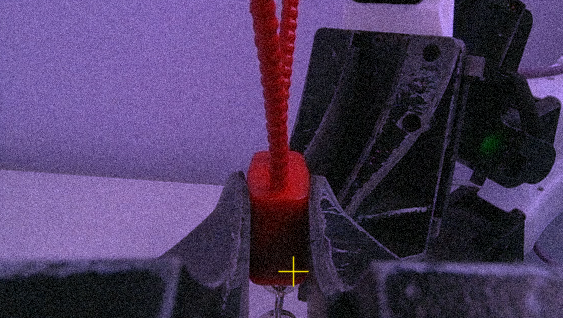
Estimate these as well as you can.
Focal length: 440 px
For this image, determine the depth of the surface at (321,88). 201 mm
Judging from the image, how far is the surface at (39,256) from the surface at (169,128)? 270 mm
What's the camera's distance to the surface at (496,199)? 376 mm
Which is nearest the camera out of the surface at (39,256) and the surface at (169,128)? The surface at (39,256)
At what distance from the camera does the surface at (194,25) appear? 642 mm
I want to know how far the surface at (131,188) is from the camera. 693 mm
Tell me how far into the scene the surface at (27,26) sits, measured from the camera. 663 mm
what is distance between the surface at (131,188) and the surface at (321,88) 559 mm
